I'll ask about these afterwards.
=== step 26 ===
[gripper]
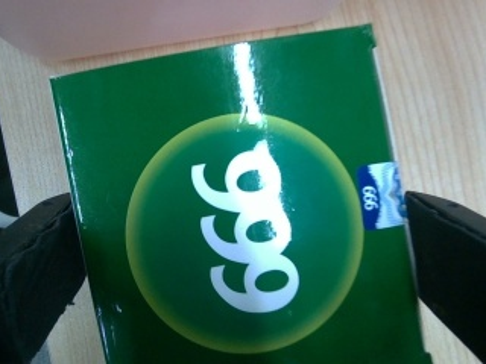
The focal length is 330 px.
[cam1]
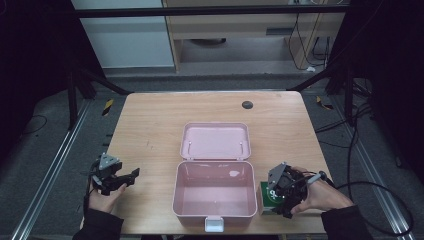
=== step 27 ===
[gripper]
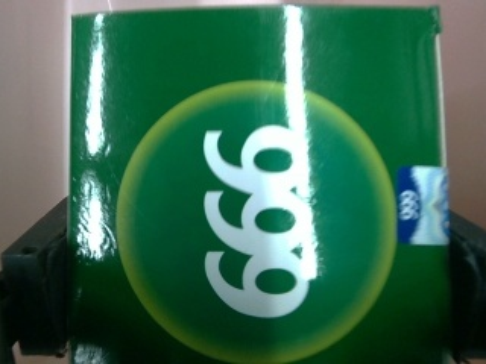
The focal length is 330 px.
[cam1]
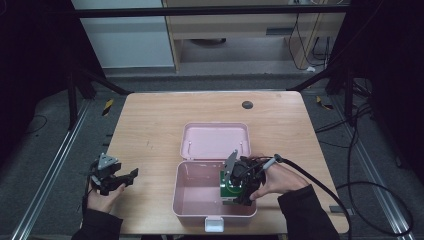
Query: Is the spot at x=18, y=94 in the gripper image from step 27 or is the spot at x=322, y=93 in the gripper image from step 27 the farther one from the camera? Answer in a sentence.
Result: The spot at x=18, y=94 in the gripper image from step 27, it's more distant.
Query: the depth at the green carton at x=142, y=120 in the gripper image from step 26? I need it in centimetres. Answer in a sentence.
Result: That's 7.5 centimetres.
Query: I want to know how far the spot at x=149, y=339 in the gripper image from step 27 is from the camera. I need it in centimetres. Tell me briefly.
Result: Estimated at 6.5 centimetres.
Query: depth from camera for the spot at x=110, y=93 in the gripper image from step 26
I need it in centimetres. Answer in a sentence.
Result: The depth is 7.4 centimetres.
